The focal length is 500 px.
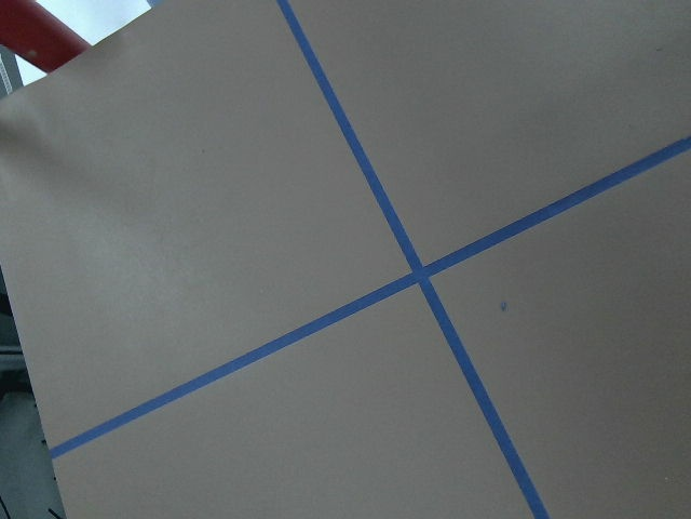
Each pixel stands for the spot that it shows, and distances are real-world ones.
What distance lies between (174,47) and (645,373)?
53.2 centimetres

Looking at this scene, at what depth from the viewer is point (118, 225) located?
508 millimetres

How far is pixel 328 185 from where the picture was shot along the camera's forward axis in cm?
46.0

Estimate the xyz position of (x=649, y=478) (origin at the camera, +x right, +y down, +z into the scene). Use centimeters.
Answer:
(22.1, 15.7, 36.3)

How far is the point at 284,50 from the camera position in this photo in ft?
1.626

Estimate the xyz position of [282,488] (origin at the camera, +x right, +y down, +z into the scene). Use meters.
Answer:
(-0.054, 0.191, 0.425)

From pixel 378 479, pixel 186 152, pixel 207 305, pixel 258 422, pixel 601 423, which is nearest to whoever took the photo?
pixel 601 423

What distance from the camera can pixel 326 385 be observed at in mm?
430

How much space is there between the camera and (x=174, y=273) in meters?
0.483

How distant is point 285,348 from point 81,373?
21.2cm

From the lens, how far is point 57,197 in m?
0.532

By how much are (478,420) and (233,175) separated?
311 millimetres

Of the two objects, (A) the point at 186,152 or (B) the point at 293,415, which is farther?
(A) the point at 186,152

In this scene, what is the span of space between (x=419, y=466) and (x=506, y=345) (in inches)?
4.70

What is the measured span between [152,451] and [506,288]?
1.137 ft

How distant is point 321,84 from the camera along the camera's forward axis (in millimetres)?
480

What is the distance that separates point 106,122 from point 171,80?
84 mm

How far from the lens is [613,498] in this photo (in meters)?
0.367

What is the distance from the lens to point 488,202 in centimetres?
42.3

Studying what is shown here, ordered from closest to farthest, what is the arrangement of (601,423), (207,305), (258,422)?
(601,423) < (258,422) < (207,305)

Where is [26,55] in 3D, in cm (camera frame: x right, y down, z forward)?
(-35.0, -22.6, 54.6)

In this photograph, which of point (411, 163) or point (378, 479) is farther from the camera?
point (411, 163)

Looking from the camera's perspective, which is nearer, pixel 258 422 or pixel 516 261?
pixel 516 261
